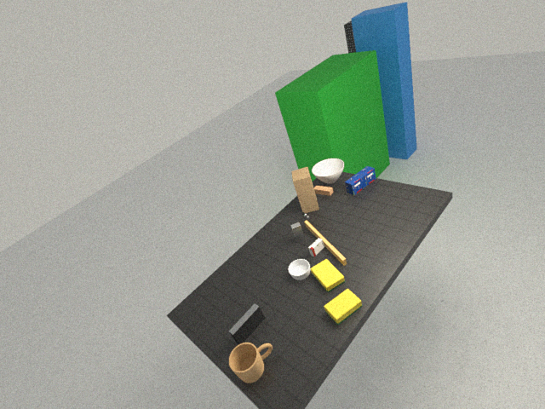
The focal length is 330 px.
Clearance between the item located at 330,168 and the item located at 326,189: 2.6 cm
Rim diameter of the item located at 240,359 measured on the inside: 7.1 cm
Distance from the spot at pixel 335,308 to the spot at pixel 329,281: 9.8 cm
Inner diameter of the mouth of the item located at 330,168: 13.6 cm
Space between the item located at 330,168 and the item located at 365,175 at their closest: 6.2 cm
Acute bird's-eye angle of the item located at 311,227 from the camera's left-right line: 66°
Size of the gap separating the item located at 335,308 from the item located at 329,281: 4.2 cm
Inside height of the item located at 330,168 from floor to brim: 6.2 cm
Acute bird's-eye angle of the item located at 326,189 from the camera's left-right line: 36°
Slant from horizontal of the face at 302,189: 90°
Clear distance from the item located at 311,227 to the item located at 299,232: 3.3 cm
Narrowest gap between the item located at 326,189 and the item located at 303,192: 3.1 cm
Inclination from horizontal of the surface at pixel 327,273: 0°
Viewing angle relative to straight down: 56°
